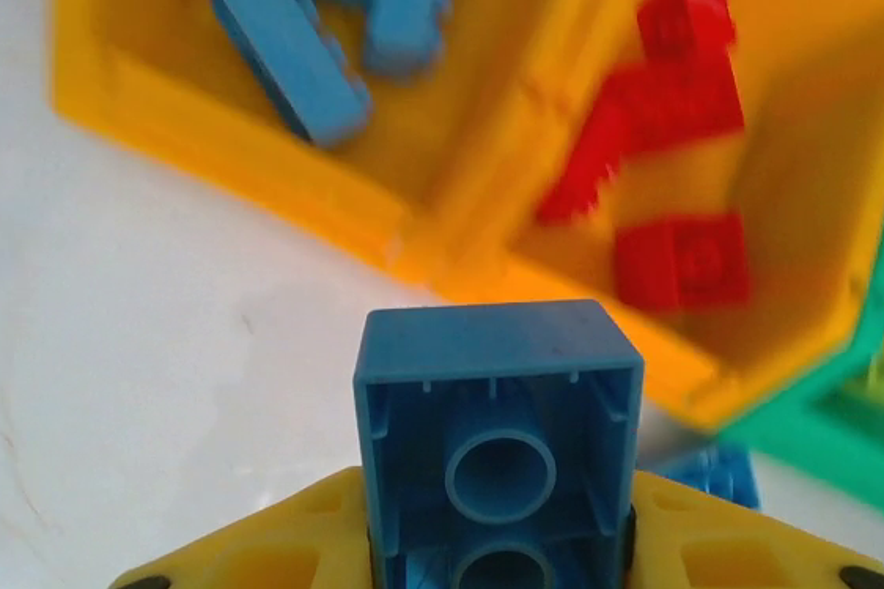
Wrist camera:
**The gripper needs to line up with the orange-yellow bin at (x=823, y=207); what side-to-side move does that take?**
11.3 centimeters right

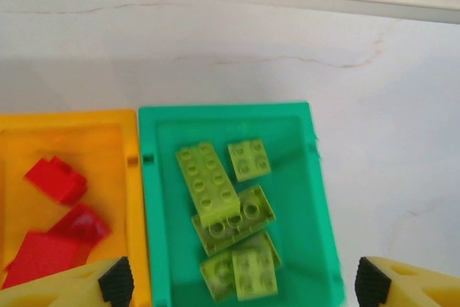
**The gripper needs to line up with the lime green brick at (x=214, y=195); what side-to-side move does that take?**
2.0 centimeters left

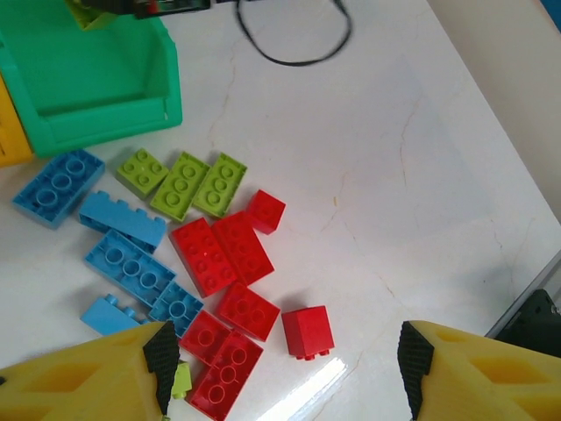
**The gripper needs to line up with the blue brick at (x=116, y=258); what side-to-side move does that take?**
13.1 centimeters left

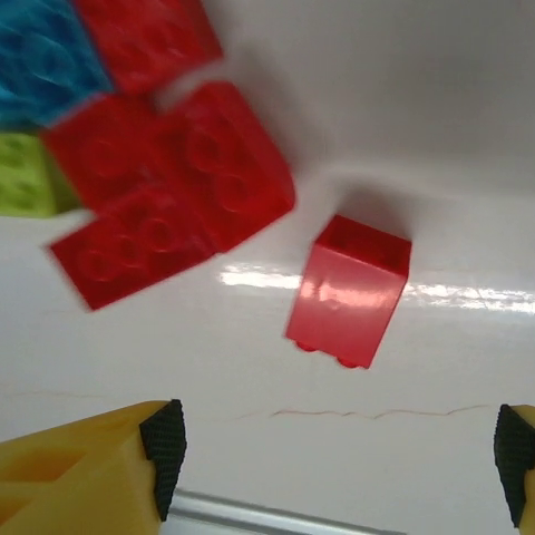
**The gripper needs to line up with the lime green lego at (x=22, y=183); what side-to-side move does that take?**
11.9 centimeters left

